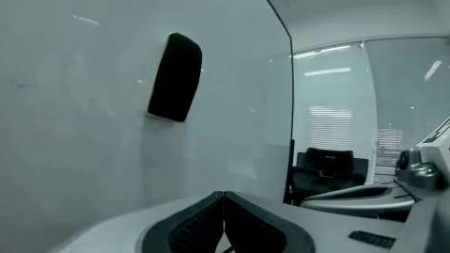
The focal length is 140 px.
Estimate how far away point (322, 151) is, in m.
0.762
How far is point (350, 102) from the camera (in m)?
1.264
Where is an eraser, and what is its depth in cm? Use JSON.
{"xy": [176, 78], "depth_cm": 15.5}
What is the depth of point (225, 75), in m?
0.273
